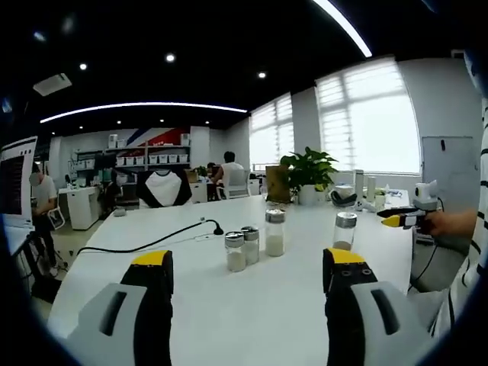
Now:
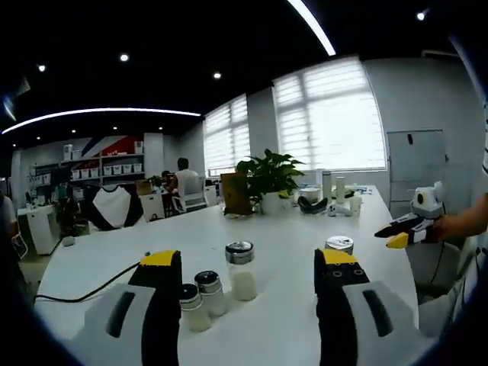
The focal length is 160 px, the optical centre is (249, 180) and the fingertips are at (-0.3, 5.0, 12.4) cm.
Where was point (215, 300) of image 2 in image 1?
[252, 248]
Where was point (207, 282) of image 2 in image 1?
[250, 232]
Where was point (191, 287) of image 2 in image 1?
[238, 233]
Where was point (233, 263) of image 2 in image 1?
[270, 222]
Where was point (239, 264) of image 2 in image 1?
[273, 223]
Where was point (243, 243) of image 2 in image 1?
[279, 210]
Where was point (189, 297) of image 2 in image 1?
[235, 238]
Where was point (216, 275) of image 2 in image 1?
[257, 230]
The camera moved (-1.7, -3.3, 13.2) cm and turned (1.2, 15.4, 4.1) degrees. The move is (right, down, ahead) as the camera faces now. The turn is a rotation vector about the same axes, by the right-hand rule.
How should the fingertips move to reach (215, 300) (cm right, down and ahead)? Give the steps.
Match in image 1: (252, 248)
Lens distortion: too large to triangulate
Estimated depth ≈ 21.1 cm
Right of the camera ≈ -5.8 cm
Down from the camera ≈ 20.4 cm
Offset = (right, down, depth) − fingertips = (-5.8, 20.4, 21.1) − (-0.3, 5.0, 12.4) = (-5.5, 15.4, 8.7) cm
Between the fingers? no
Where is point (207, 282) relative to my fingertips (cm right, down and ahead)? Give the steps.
Match in image 1: (250, 232)
Lens distortion: too large to triangulate
Estimated depth ≈ 21.3 cm
Right of the camera ≈ -6.7 cm
Down from the camera ≈ 16.3 cm
Offset = (right, down, depth) − fingertips = (-6.7, 16.3, 21.3) − (-0.3, 5.0, 12.4) = (-6.4, 11.3, 8.9) cm
Between the fingers? no
